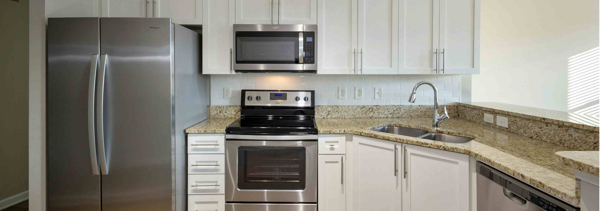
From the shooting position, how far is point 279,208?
6.77 feet

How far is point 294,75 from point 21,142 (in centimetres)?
295

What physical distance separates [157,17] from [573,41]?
13.7 feet

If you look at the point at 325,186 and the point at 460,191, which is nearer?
the point at 460,191

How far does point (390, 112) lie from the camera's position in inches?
105

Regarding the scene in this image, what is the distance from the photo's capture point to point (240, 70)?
91.8 inches

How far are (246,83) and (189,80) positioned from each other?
60cm

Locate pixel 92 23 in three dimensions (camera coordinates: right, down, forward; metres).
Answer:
(-1.39, -0.55, 1.84)

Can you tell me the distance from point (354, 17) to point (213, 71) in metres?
1.27

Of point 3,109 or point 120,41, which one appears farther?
point 3,109

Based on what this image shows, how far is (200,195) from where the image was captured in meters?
2.08

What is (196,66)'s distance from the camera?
2.29m

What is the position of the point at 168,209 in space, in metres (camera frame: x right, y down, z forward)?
(-0.93, 0.74, 1.93)

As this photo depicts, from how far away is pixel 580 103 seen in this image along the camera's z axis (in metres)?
3.01

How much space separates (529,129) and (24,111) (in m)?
4.46

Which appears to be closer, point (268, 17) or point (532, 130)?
point (532, 130)

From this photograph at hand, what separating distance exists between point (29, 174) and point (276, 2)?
2.19 m

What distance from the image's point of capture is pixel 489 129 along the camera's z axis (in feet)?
6.62

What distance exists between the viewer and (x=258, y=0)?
7.55 feet

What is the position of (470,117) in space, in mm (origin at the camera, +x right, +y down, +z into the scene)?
(1510, 104, 2426)

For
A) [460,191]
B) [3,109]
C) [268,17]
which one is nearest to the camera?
[460,191]

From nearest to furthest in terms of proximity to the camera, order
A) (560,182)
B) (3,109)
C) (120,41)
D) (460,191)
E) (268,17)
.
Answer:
(560,182), (460,191), (120,41), (268,17), (3,109)

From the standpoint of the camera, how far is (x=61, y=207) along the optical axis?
191 cm
